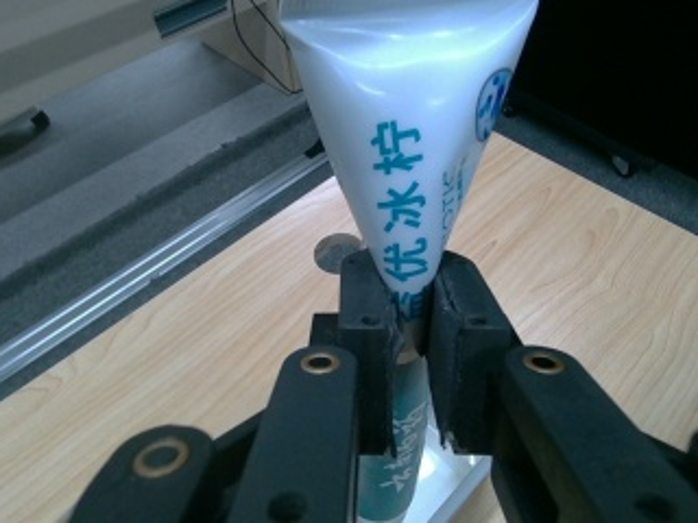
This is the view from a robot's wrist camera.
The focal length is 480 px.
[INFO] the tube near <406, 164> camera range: 7.6 centimeters
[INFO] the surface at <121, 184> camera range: 142.0 centimeters
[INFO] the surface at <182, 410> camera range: 36.7 centimeters
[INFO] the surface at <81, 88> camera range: 174.6 centimeters
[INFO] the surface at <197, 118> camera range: 159.3 centimeters
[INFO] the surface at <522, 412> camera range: 6.6 centimeters
